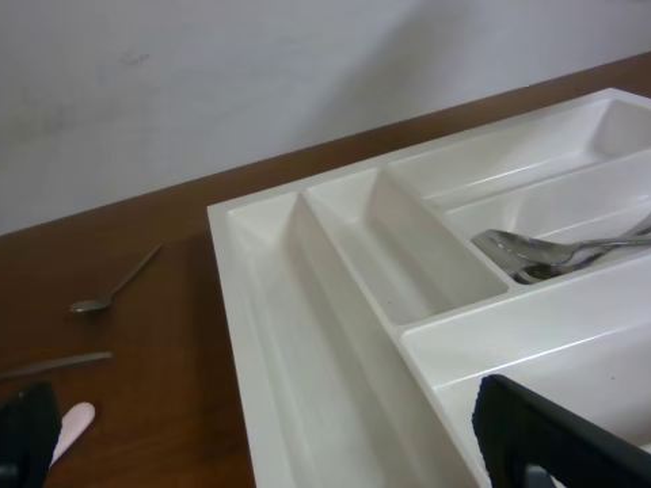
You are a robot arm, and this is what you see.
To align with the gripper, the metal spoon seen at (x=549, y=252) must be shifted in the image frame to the left.
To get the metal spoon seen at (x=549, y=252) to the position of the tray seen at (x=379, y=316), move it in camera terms 14.6cm left, 3.7cm down and 6.5cm back.
